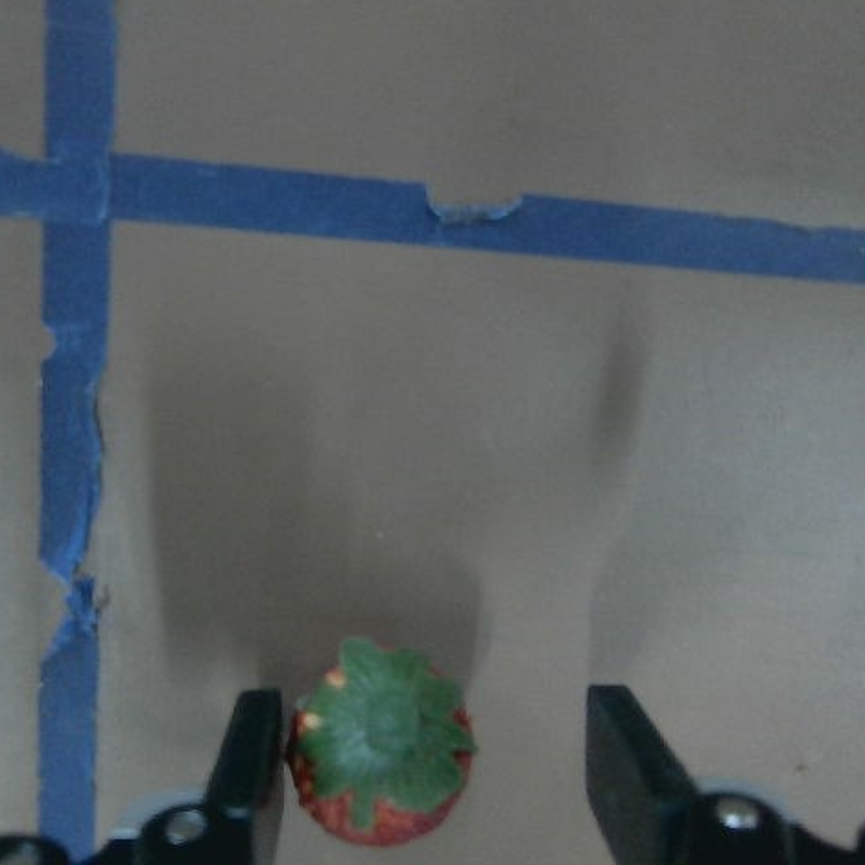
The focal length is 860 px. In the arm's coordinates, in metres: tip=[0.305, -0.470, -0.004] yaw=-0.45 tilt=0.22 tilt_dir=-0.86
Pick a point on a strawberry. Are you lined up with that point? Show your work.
Strawberry: at (379, 746)
Going straight down, the gripper lands at: (433, 733)
Gap right in the picture ≈ -0.015 m
Gap up in the picture ≈ 0.016 m
Picture right, in the arm's axes = (cos(yaw), sin(yaw)) = (cos(-0.45), sin(-0.45)) = (0.900, -0.435)
Picture up, in the arm's axes = (-sin(yaw), cos(yaw)) = (0.435, 0.900)
Move = gap right × picture right + gap up × picture up = -0.015 × (0.900, -0.435) + 0.016 × (0.435, 0.900) = (-0.007, 0.021) m
Goal = tip + move = (0.305, -0.470) + (-0.007, 0.021) = (0.298, -0.449) m
Length of the move = √((-0.007)² + 0.021²) = 0.022 m
Lined up (within 0.02 m)? 0.022 ≥ 0.02, so no
